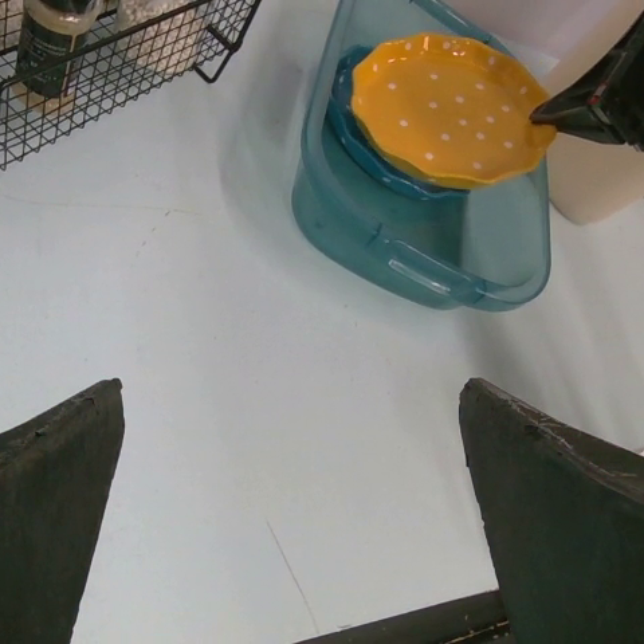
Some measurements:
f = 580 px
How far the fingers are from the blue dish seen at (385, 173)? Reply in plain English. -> Measured at the fingertips, my distance to the blue dish seen at (385, 173) is 0.443 meters.
